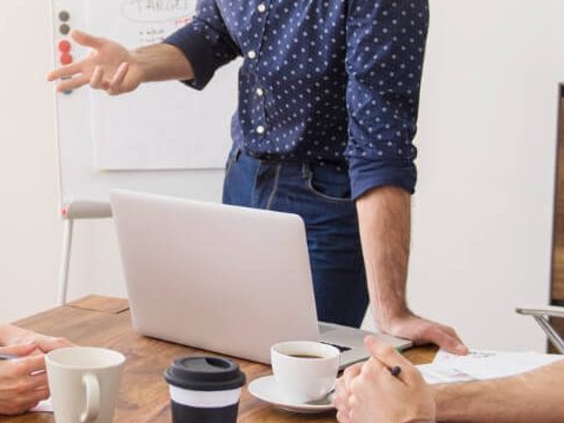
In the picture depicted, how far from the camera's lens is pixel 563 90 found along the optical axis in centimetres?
341

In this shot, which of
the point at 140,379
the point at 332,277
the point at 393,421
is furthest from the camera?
the point at 332,277

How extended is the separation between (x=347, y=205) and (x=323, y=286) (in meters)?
0.15

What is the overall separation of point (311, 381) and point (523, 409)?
25cm

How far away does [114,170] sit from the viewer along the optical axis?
367 cm

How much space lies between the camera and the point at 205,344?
186 centimetres

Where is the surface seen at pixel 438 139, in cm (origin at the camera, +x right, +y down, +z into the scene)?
(47, -22, 403)

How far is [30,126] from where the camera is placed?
4189mm

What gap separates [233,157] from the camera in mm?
2550

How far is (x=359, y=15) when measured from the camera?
7.47 feet

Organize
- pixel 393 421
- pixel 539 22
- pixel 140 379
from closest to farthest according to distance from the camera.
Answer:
pixel 393 421 < pixel 140 379 < pixel 539 22

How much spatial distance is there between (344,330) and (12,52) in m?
2.42

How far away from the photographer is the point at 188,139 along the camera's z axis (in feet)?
12.2

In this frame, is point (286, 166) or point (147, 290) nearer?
point (147, 290)

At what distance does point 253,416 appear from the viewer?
62.5 inches

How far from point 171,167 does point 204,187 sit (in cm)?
11

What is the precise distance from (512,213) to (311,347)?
2.42 meters

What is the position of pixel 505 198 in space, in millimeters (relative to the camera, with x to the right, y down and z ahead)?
(651, -39, 3973)

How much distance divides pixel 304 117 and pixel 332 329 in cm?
52

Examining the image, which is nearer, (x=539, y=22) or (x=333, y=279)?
(x=333, y=279)

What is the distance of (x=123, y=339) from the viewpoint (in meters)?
1.91

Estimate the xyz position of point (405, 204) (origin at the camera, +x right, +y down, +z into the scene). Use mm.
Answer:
(199, -12, 2185)
